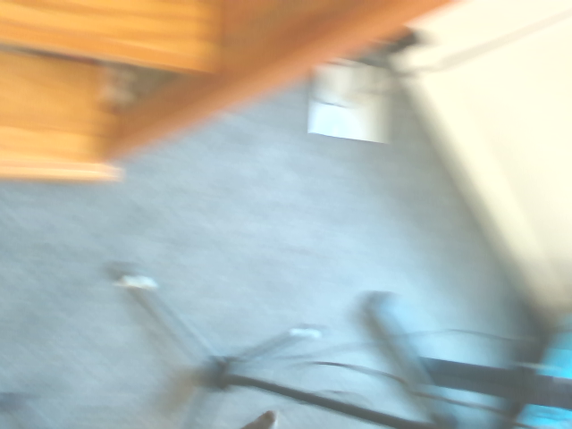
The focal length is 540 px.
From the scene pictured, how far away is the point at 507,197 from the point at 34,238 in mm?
1263

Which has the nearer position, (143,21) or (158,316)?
(143,21)

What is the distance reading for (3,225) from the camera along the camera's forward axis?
0.97 meters

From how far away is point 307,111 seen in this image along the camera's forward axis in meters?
1.38

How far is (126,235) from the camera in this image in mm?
1089

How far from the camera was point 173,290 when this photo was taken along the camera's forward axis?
1135 mm

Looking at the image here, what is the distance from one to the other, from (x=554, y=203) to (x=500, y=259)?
1.090 feet

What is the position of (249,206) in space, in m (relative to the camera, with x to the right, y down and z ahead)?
(-0.087, -0.008, 1.254)

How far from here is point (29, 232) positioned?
1.00 metres

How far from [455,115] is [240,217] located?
701 mm

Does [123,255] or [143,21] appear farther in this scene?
[123,255]

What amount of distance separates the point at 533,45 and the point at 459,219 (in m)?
0.62

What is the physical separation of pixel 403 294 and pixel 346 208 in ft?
1.07

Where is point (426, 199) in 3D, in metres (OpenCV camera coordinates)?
(0.419, -0.029, 1.634)

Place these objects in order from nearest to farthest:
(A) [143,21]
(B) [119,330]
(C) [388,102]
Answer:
(A) [143,21] < (B) [119,330] < (C) [388,102]

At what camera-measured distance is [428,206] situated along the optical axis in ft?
5.37

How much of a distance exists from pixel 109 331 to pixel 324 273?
1.780ft

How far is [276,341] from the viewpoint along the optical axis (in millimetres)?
1272

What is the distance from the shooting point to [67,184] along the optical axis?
103.6 centimetres

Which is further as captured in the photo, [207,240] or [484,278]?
[484,278]

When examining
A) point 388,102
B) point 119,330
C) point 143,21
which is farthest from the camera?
point 388,102

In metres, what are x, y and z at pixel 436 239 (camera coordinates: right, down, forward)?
(0.455, 0.093, 1.658)

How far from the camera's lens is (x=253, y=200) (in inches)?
49.66
